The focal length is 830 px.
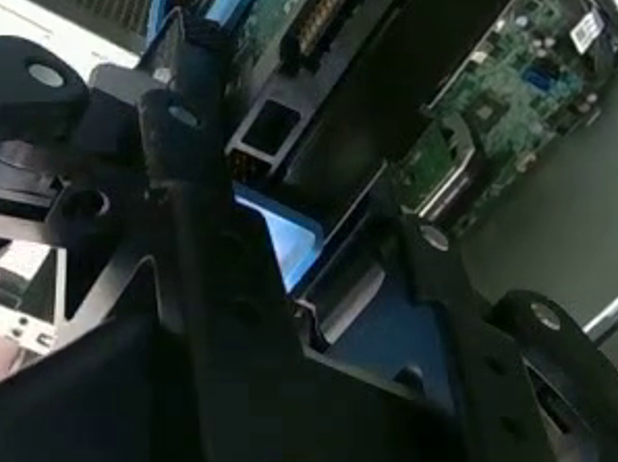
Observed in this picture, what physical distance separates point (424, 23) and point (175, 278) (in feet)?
0.194

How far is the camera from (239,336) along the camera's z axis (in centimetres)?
7.9

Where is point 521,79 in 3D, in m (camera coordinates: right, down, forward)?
(0.123, -0.089, 0.489)

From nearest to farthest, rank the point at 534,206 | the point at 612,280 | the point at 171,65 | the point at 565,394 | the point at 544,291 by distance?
the point at 565,394 < the point at 171,65 < the point at 612,280 < the point at 544,291 < the point at 534,206

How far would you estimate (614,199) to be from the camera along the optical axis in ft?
1.458

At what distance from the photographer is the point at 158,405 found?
0.250ft

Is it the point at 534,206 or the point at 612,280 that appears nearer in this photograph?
the point at 612,280

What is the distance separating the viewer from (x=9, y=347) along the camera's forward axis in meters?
0.606

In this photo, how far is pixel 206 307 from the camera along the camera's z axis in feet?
0.263

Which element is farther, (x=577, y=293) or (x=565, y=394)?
(x=577, y=293)

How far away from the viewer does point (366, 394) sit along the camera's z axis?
0.298 ft

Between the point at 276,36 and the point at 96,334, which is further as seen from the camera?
the point at 276,36

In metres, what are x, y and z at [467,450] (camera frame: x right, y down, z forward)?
(0.015, 0.021, 0.084)

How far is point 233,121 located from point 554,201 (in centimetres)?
39.3

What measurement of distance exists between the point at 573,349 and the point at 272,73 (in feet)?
0.190

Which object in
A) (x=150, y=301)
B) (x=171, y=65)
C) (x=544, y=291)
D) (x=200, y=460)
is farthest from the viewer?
(x=544, y=291)

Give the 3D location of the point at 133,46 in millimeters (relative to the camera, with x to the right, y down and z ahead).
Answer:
(-69, -72, 314)

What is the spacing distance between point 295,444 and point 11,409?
0.024 metres

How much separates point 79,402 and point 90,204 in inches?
1.63

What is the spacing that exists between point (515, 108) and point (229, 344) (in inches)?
17.74

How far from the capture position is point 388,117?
0.130 meters

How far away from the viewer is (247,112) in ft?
0.418

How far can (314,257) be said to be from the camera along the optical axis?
0.137 metres
